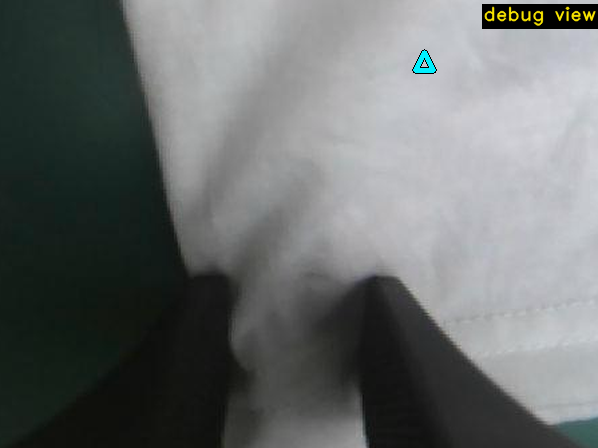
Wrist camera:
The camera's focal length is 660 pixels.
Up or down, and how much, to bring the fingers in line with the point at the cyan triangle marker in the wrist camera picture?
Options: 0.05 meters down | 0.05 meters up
0.05 meters up

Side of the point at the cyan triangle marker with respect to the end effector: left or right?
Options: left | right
right

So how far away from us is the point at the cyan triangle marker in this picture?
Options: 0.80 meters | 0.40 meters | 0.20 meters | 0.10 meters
0.10 meters

